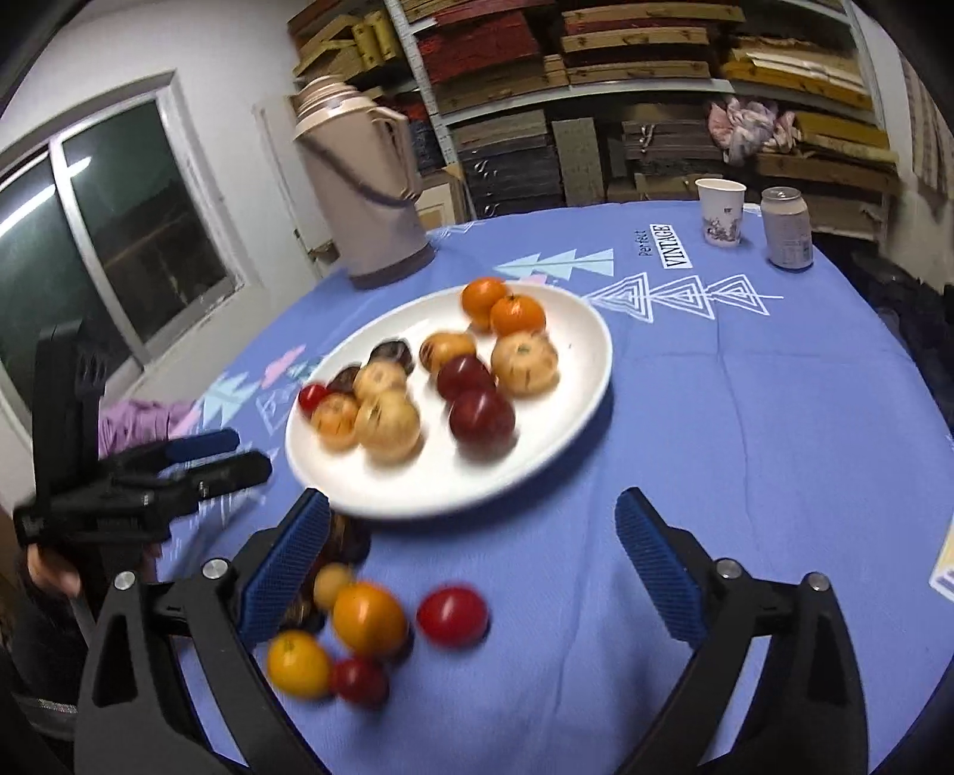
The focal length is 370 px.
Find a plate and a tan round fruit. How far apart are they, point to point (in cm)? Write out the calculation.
Plate: at (435, 483), depth ≈ 22.2 cm
Tan round fruit: at (524, 359), depth ≈ 24.3 cm
Offset across the image ≈ 9.8 cm
Depth offset = 24.3 − 22.2 = 2.1 cm
Total distance = √(offset across the image² + depth offset²) = √(9.8² + 2.1²) = 10.0 cm
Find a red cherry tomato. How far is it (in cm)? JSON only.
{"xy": [452, 614], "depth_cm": 13.7}
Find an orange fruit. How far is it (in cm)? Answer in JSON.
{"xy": [296, 663], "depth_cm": 12.2}
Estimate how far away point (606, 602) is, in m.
0.14
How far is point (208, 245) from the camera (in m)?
1.17
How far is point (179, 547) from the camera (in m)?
0.24
